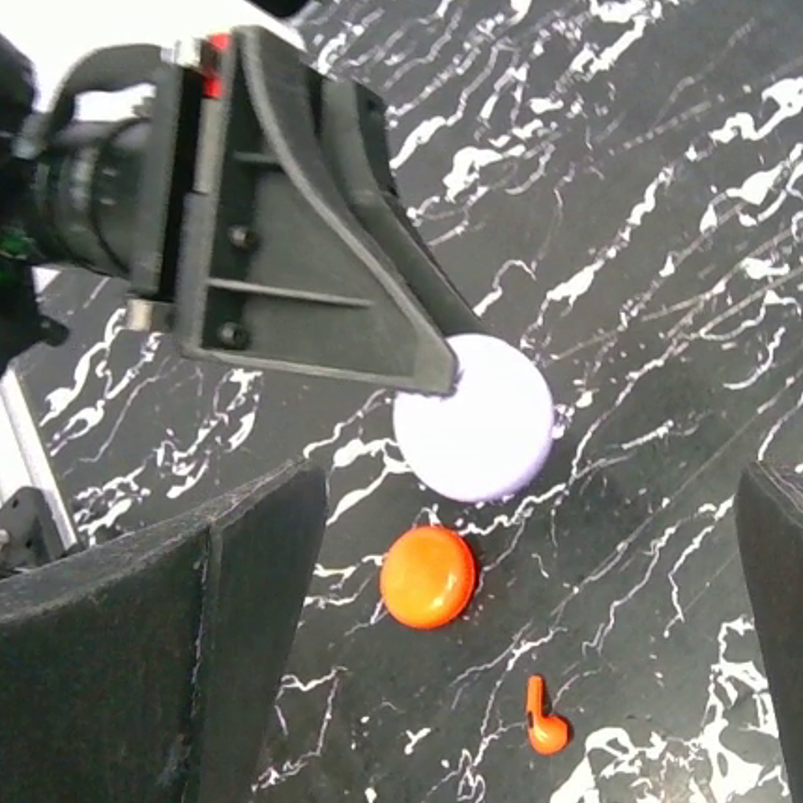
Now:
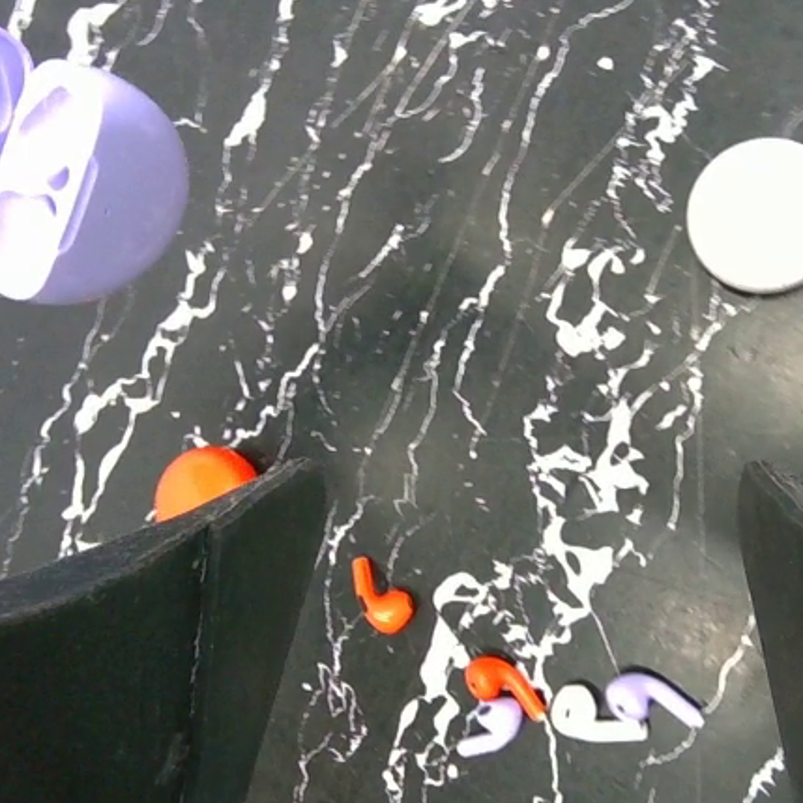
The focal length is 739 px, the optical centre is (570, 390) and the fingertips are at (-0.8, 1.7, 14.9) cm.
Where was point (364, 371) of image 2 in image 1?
[597, 523]
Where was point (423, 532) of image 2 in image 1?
[598, 679]
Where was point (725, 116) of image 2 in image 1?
out of view
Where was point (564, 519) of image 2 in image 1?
[727, 723]
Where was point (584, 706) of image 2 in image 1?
out of view
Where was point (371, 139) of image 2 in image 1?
[671, 343]
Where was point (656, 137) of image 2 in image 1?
out of view
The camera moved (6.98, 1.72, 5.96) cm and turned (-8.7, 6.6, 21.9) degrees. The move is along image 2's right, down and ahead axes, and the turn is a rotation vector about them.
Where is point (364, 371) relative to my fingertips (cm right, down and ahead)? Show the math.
In image 1: (597, 523)
Lens distortion: small
Without the rotation = (597, 523) rotated by (8.7, -6.6, -21.9) degrees = (540, 409)
Shift in x = 540 - 364 = 176 px
Pixels from centre = 540 - 570 = -30 px
Depth = (focal length * move right - pixels from centre * move ahead) / shift = (739 * 6.98 - (-30) * 5.96) / 176 = (5158.22 - (-178.8)) / 176 = 5337.02 / 176 = 30.3 cm
Right of the camera = (x - centre x) * depth / focal length = (364 - 570) * 30.3 / 739 = -8.4 cm
Down from the camera = (y - centre y) * depth / focal length = (371 - 390) * 30.3 / 739 = -0.8 cm
From the fingertips = (right, down, depth) - fingertips = (-8.4, -0.8, 30.3) - (-0.8, 1.7, 14.9) = (-7.6, -2.5, 15.4) cm
Between the fingers? no
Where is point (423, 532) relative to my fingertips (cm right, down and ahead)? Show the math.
In image 1: (598, 679)
Lens distortion: small
Without the rotation = (598, 679) rotated by (8.7, -6.6, -21.9) degrees = (595, 544)
Shift in x = 595 - 423 = 172 px
Pixels from centre = 595 - 570 = 25 px
Depth = (focal length * move right - pixels from centre * move ahead) / shift = (739 * 6.98 - 25 * 5.96) / 172 = (5158.22 - 149) / 172 = 5009.22 / 172 = 29.1 cm
Right of the camera = (x - centre x) * depth / focal length = (423 - 570) * 29.1 / 739 = -5.8 cm
Down from the camera = (y - centre y) * depth / focal length = (532 - 390) * 29.1 / 739 = 5.6 cm
From the fingertips = (right, down, depth) - fingertips = (-5.8, 5.6, 29.1) - (-0.8, 1.7, 14.9) = (-5.0, 3.9, 14.2) cm
Between the fingers? no
